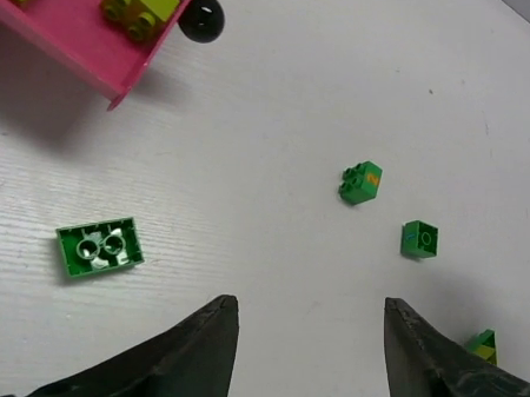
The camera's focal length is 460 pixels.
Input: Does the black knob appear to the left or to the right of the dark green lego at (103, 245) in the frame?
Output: right
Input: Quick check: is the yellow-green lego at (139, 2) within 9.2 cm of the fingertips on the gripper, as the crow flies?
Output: nope
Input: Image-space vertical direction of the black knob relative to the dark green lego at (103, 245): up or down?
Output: up
